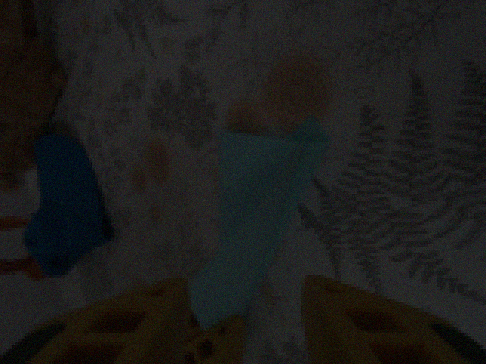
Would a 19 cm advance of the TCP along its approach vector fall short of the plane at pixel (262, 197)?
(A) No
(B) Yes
(A) No
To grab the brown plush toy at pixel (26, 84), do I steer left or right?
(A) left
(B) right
(A) left
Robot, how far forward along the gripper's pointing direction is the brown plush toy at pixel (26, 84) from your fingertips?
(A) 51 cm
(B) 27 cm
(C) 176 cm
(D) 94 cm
(B) 27 cm
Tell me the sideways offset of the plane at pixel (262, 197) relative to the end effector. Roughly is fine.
Right 1 cm
